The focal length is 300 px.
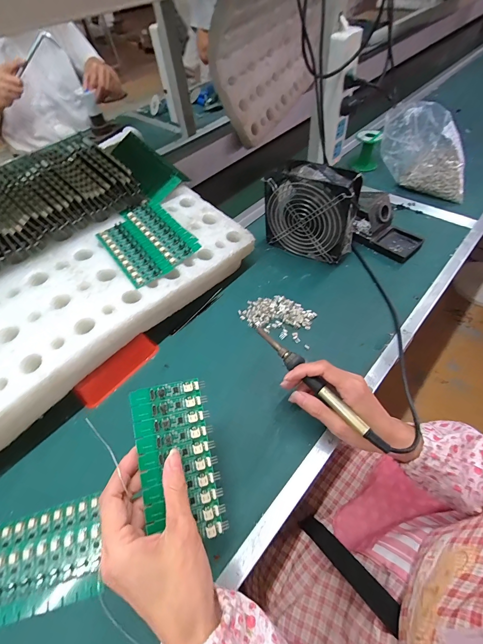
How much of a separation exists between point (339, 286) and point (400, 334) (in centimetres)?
12.6

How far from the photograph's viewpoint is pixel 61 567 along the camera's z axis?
11.98 inches

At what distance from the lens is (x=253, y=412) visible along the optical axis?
398 mm

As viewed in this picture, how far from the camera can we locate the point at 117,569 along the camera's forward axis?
0.664 ft

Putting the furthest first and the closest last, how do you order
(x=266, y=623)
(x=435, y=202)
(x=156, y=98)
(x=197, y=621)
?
(x=156, y=98), (x=435, y=202), (x=266, y=623), (x=197, y=621)

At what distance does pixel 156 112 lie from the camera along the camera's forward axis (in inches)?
41.63

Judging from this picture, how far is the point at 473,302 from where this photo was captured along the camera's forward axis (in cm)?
137.2

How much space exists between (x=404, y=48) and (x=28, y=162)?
6.047ft

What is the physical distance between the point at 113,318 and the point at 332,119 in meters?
0.61

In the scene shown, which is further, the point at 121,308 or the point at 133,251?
the point at 133,251

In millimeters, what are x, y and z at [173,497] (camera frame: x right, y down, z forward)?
(-54, 140, 236)

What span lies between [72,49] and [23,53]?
15.4cm

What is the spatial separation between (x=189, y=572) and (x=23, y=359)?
295 mm

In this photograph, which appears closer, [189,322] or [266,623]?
[266,623]

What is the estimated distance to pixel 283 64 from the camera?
30.40 inches

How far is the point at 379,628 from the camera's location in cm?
30.5

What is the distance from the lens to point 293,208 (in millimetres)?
502

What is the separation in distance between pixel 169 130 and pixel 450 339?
1365 millimetres

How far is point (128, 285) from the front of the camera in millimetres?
420

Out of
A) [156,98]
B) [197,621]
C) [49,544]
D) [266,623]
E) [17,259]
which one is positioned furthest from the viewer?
[156,98]

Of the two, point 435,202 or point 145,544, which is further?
point 435,202

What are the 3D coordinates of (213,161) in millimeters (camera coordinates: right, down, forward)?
(-76, -433, 799)

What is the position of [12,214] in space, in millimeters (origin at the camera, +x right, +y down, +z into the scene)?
(-315, -148, 406)
